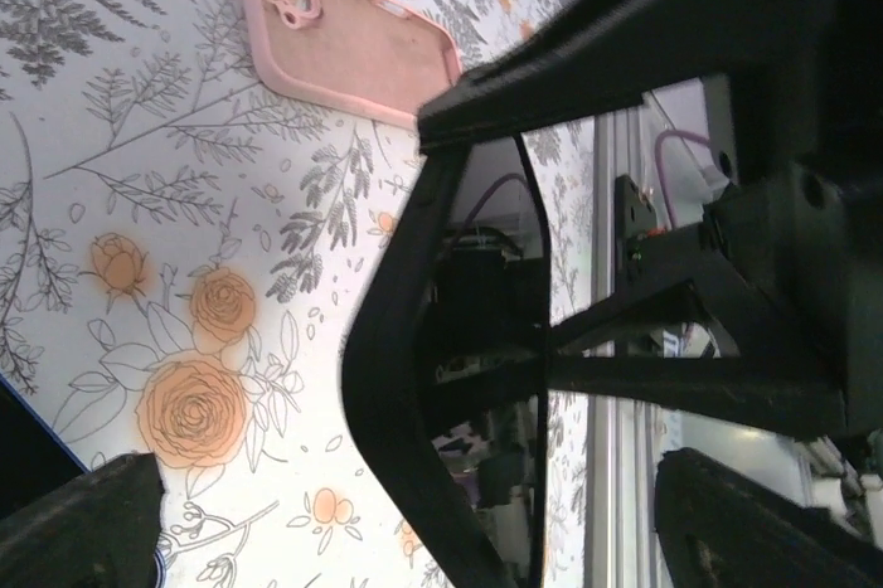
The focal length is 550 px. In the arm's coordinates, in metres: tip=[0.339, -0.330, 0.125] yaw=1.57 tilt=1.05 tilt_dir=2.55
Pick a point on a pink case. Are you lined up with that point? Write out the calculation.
Pink case: pixel (360, 58)
Where the gripper would land if lowered straight down: (405, 481)
Offset right in the image ≈ 0.073 m (as if seen from straight overhead; perspective puts the point's pixel left of the landing spot)
Offset up in the image ≈ 0.218 m
Image right, in the arm's axes = (cos(yaw), sin(yaw)) = (cos(1.57), sin(1.57)) = (0.001, 1.000)
Image up, in the arm's axes = (-sin(yaw), cos(yaw)) = (-1.000, 0.001)
Move = offset right × image right + offset up × image up = 0.073 × (0.001, 1.000) + 0.218 × (-1.000, 0.001) = (-0.218, 0.073) m
Target = tip + move = (0.339, -0.330) + (-0.218, 0.073) = (0.121, -0.257) m
Distance to move = √((-0.218)² + 0.073²) = 0.230 m
Lined up (within 0.02 m)? 0.230 ≥ 0.02, so no
